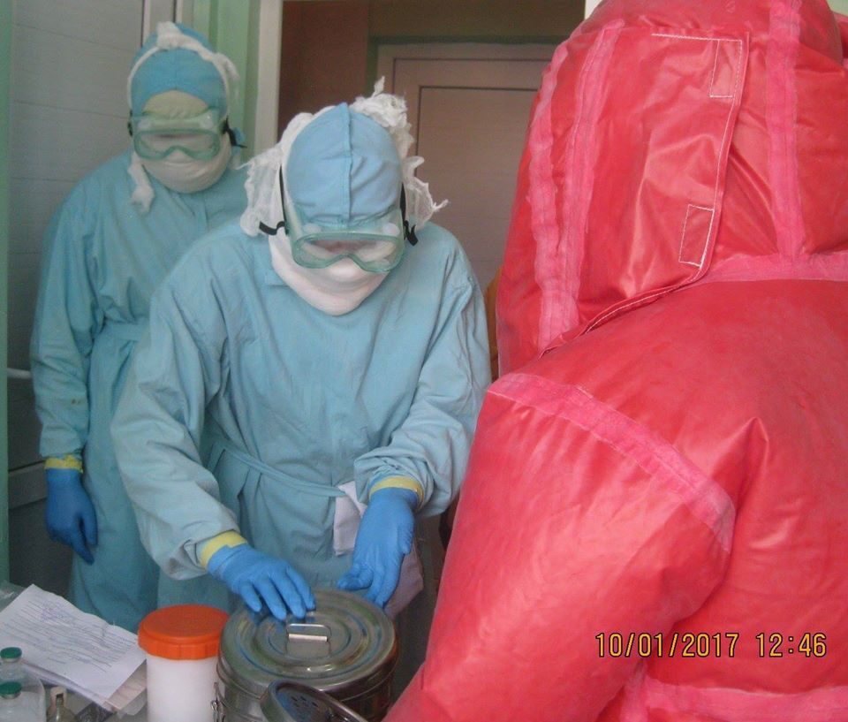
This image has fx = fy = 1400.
(1) Is the teal surgical cap at (343, 170) more than 0.078 metres in width? Yes or no?
Solution: yes
(2) Given the teal surgical cap at (343, 170) and the drum lid at (312, 648), return the one closer to the camera.
Solution: The nearer one is the drum lid.
(3) Which is physically bigger? the drum lid at (312, 648) or the orange jar lid at (183, 632)
Solution: The drum lid is larger.
(4) Which one is more distant from the lens: the white face mask at (325, 281) or the orange jar lid at (183, 632)?
Solution: Probably the white face mask.
